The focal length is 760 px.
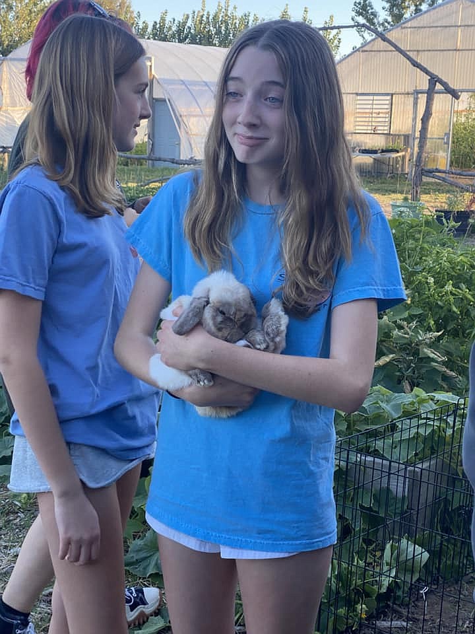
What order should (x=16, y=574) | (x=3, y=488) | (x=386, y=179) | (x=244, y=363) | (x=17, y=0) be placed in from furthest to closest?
(x=17, y=0) → (x=386, y=179) → (x=3, y=488) → (x=16, y=574) → (x=244, y=363)

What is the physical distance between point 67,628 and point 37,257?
1035mm

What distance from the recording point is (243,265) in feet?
5.45

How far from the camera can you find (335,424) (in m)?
3.36

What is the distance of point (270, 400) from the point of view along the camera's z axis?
1595 millimetres

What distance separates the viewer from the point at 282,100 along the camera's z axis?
1.63 meters

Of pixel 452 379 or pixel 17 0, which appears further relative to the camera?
pixel 17 0

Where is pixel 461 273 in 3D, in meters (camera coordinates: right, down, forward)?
(1.44, -0.28, 4.87)

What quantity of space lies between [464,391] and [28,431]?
9.79ft

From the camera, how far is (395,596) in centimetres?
294

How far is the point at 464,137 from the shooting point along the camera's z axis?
790 inches

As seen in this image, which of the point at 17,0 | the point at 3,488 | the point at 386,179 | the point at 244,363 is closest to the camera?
the point at 244,363

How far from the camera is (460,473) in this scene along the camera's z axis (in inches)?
126

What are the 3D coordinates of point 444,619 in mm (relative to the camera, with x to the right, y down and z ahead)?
(788, 1146, 2877)

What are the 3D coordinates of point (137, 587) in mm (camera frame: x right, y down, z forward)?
(-380, 1026, 2877)

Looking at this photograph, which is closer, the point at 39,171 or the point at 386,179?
the point at 39,171

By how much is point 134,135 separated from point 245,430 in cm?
93

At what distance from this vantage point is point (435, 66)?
737 inches

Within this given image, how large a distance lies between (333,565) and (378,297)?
62.2 inches

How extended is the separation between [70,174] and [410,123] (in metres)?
20.3

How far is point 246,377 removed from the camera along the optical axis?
4.94ft

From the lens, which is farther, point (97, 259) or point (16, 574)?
point (16, 574)

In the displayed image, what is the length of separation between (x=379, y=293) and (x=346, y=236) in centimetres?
14
